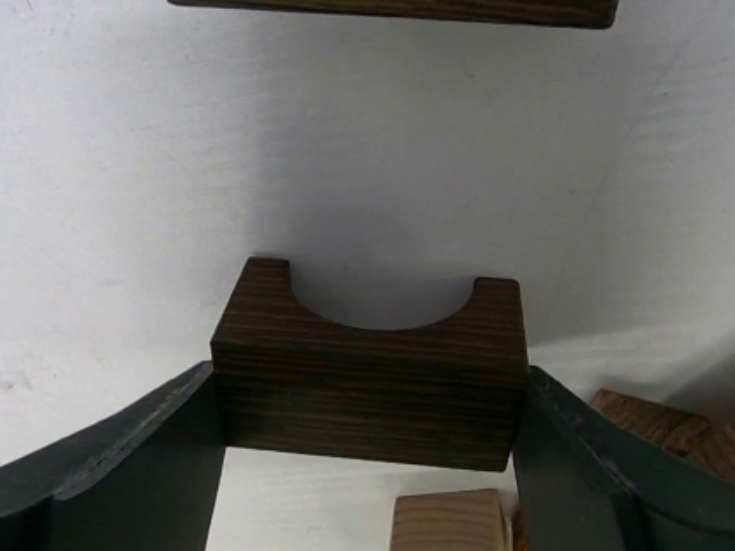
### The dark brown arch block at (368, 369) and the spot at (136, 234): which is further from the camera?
spot at (136, 234)

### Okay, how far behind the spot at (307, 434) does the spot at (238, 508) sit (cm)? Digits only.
6.8

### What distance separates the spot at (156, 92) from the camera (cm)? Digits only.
13.3

